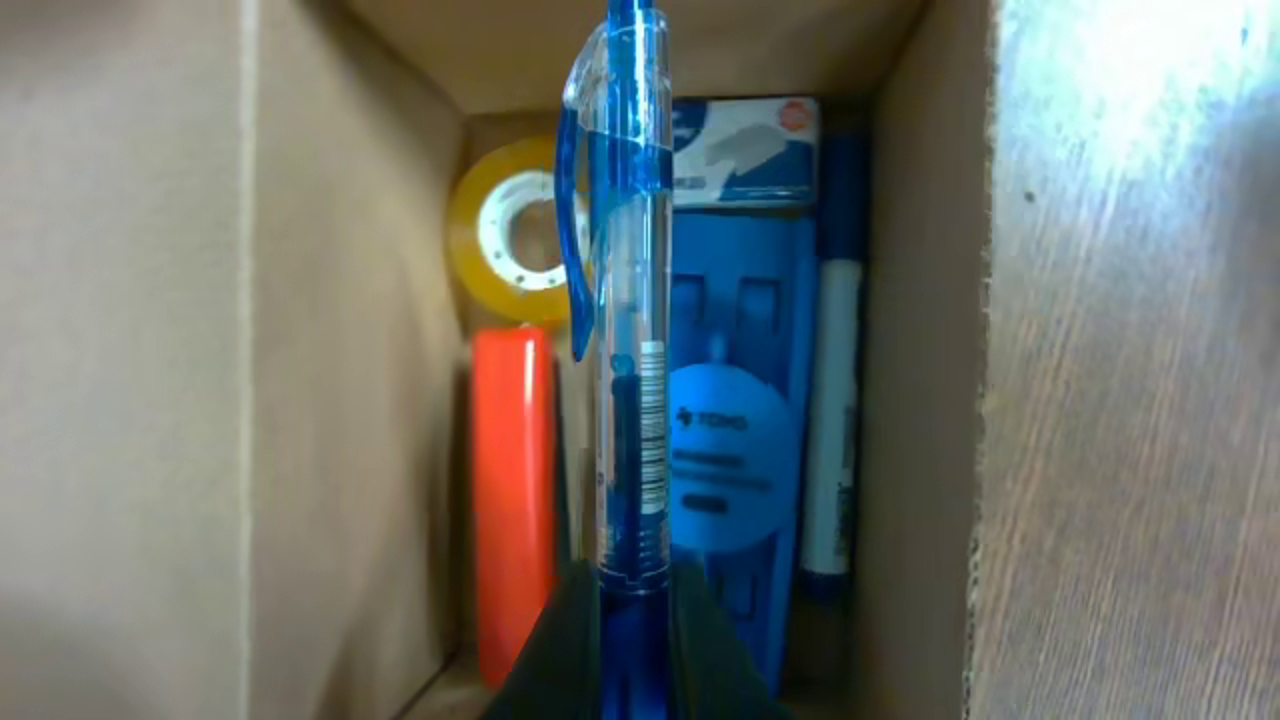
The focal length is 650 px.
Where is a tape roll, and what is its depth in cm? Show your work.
Position in the image: (509, 183)
Edges: (497, 150), (513, 318)
Span in the image = sqrt((513 - 497)^2 + (318 - 150)^2) = 169 px
Real span ≈ 5.2 cm
Depth = focal length * real span / span in the image = 650 * 5.2 / 169 = 20.0 cm
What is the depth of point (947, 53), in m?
0.127
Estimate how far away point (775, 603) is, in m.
0.188
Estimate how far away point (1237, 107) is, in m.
0.190
